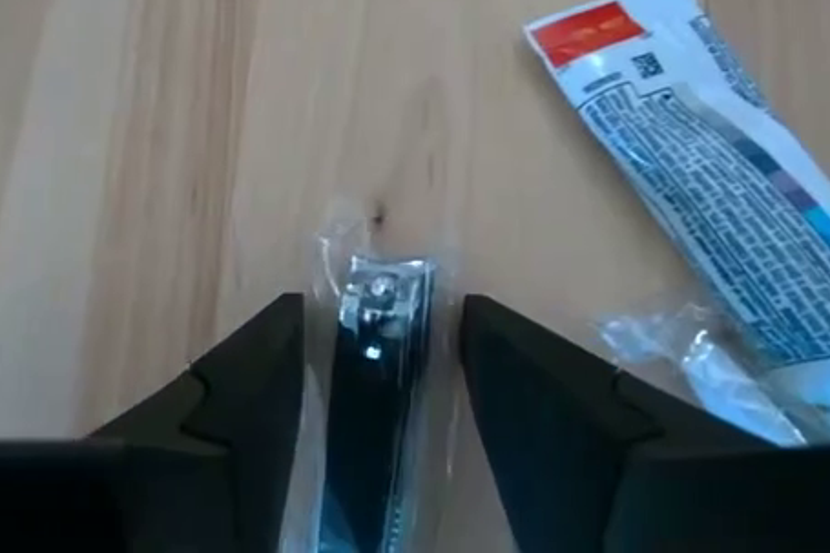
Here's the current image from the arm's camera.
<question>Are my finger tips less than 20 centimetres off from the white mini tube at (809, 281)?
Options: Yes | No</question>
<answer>Yes</answer>
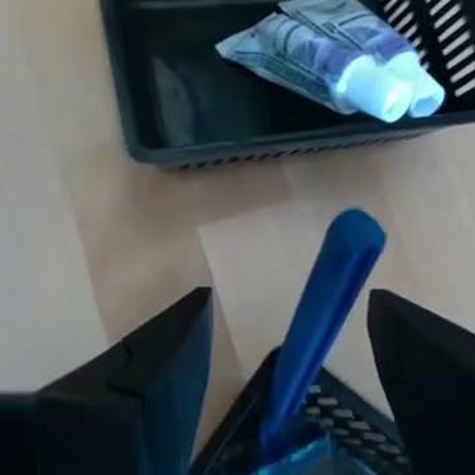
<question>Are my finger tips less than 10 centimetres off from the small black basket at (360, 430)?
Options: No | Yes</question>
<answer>Yes</answer>
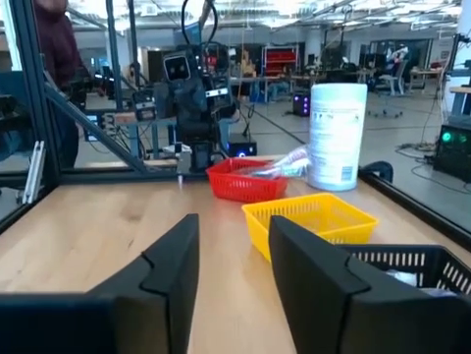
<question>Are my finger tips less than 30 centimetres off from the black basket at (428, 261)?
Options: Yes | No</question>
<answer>No</answer>
